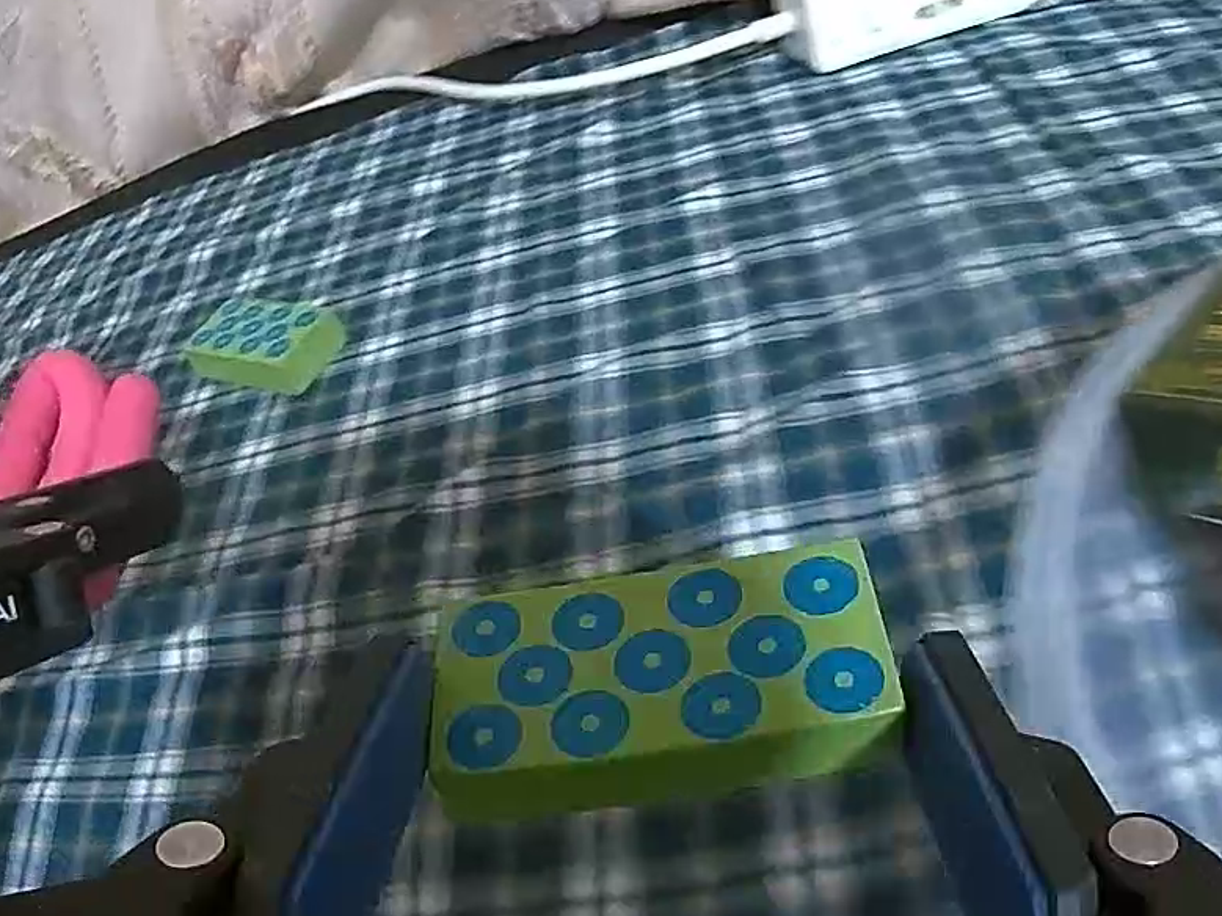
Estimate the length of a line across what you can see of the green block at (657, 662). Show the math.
Physical span ≈ 2.9 cm
Edges: (645, 570), (675, 796)
Span in the image = √((675 − 645)² + (796 − 570)²) = 228 px
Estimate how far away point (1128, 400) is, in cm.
16.7
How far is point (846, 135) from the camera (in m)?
0.349
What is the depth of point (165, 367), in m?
0.340
